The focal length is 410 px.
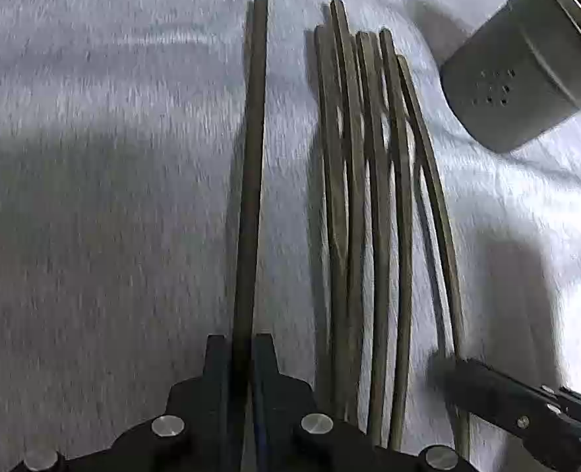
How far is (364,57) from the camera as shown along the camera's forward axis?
0.20 m

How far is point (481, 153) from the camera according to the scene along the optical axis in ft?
0.74

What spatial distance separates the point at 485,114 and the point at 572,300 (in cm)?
14.3

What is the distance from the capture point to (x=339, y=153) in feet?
0.57

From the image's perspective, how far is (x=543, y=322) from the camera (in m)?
0.21

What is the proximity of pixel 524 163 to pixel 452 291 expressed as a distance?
5.32 inches

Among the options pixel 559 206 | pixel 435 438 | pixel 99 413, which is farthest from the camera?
pixel 559 206

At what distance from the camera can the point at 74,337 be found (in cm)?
11.2

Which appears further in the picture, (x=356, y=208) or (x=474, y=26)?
(x=474, y=26)

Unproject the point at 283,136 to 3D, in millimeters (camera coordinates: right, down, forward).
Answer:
(-2, -42, 168)

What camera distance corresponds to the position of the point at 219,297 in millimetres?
137

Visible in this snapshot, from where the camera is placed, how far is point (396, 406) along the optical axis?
0.490 ft

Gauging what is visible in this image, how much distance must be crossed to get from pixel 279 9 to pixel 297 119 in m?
0.07

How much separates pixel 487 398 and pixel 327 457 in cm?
10.7

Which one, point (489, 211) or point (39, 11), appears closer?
point (39, 11)

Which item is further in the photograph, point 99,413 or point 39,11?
point 39,11

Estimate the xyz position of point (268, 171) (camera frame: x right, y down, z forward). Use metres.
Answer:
(-0.009, -0.026, 0.160)

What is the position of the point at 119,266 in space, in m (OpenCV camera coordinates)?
(-0.056, 0.010, 0.126)

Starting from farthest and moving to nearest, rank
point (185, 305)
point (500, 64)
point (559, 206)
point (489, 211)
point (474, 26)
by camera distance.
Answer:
1. point (474, 26)
2. point (559, 206)
3. point (489, 211)
4. point (500, 64)
5. point (185, 305)

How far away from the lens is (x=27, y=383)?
101mm

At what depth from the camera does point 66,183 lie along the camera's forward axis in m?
0.13

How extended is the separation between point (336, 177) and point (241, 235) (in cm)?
5.0

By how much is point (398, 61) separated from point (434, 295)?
0.13 m
